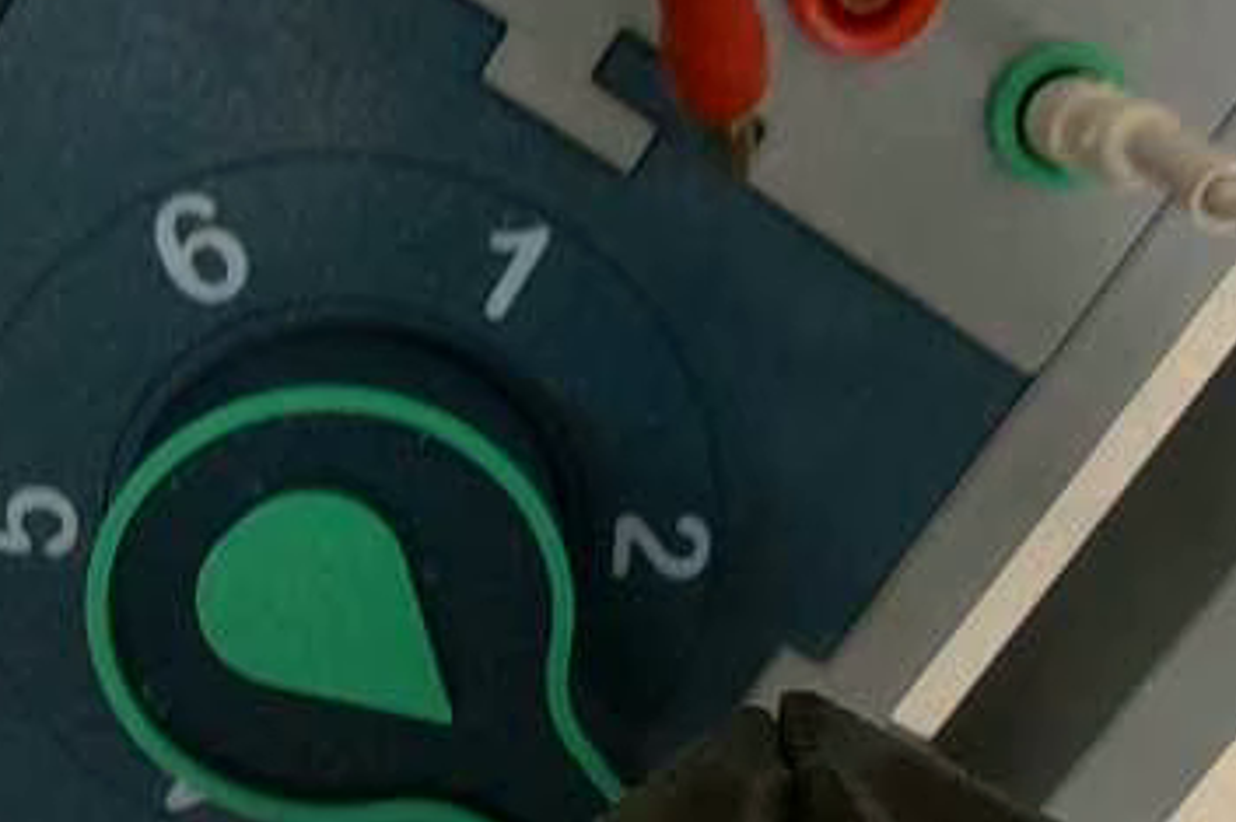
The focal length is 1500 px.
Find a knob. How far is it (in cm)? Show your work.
Pixel: (320, 613)
Opposite edges: (97, 667), (574, 569)
Span in pixels = √((574 - 97)² + (667 - 569)²) = 487 px
Physical span ≈ 4.1 cm
Depth = focal length × physical span / span in pixels = 1500 × 4.1 / 487 = 12.6 cm
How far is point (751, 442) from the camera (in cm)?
14.8
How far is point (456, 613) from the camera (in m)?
0.130
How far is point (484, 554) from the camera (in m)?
0.129
